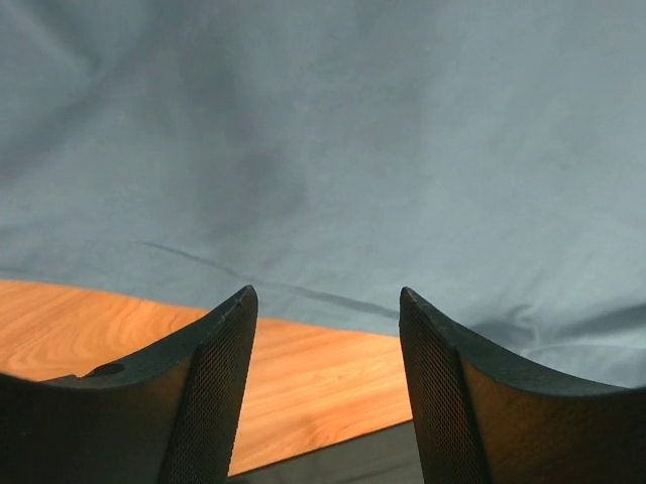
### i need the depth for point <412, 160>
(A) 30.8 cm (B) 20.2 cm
B

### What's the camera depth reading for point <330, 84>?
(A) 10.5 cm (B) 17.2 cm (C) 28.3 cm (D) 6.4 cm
B

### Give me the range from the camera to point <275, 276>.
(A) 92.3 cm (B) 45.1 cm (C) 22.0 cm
C

